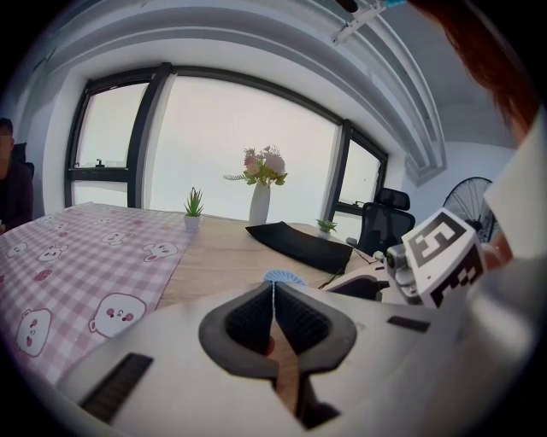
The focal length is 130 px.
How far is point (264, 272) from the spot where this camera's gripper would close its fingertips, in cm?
17.3

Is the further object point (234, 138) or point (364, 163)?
point (364, 163)

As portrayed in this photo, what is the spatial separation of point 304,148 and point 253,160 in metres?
0.866

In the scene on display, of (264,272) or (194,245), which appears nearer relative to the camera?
(264,272)

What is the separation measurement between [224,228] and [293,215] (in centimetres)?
81.8

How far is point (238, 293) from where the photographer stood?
0.264ft

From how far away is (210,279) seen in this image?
0.210m

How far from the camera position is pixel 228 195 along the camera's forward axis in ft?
3.157

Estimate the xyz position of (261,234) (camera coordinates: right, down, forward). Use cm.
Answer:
(-4.4, 5.7, 44.8)

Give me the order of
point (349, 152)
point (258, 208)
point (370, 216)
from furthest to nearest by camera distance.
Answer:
1. point (349, 152)
2. point (370, 216)
3. point (258, 208)

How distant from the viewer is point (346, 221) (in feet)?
4.723

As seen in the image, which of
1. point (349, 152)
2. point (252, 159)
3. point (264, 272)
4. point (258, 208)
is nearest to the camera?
point (264, 272)

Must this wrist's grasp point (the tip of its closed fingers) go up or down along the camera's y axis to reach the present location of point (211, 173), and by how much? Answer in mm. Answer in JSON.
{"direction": "up", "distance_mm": 385}

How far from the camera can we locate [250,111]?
2.743 feet

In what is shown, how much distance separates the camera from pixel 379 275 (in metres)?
0.132

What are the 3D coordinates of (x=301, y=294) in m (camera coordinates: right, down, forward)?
(0.019, 0.052, 0.078)

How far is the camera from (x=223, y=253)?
30.9 cm

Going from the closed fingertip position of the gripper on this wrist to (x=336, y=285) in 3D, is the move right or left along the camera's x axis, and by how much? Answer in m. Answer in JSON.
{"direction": "right", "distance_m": 0.084}

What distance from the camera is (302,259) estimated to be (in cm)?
33.9

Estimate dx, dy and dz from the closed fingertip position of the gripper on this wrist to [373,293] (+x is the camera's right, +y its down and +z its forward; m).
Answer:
(0.119, 0.043, 0.017)

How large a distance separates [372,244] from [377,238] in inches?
2.93

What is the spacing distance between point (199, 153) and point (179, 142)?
0.573 feet

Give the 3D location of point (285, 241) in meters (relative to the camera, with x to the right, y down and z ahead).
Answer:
(0.043, 0.081, 0.443)

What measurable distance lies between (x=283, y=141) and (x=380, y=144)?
1.307 m

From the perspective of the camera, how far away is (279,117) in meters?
0.918

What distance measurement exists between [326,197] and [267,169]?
98.8cm
